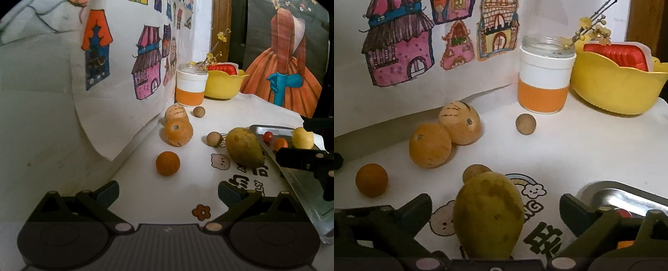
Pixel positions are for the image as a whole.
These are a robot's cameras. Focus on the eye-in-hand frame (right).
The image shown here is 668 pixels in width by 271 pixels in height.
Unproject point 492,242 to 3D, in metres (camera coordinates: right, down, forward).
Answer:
(-0.005, 0.068, 0.136)

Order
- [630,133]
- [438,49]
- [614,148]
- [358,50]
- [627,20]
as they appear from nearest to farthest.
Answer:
1. [358,50]
2. [438,49]
3. [614,148]
4. [630,133]
5. [627,20]

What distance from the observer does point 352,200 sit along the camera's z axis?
0.19m

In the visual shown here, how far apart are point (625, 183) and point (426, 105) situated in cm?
24.9

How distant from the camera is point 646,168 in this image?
0.25 meters

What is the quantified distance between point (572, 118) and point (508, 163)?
14.9 cm

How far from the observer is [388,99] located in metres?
0.23

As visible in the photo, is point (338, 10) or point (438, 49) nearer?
point (338, 10)

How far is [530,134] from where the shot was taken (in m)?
0.30

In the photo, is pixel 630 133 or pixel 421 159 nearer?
pixel 421 159

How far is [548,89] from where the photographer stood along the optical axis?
32.2cm

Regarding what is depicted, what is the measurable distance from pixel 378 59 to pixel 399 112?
0.07 m

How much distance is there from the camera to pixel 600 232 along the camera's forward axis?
2.77 inches

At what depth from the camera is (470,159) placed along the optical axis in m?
0.26

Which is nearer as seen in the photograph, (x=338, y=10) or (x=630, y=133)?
(x=338, y=10)

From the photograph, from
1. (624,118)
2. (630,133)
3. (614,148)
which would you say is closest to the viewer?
(614,148)

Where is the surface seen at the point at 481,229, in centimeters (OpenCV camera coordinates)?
(-1.2, 5.9, 13.8)

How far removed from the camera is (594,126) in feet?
1.08

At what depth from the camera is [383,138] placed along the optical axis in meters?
0.25

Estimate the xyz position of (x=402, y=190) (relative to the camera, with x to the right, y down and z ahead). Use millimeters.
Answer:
(-96, 54, 208)

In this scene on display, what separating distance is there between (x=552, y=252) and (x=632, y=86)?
0.856 ft

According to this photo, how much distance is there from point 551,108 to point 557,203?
0.17m

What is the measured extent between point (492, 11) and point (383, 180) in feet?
0.78
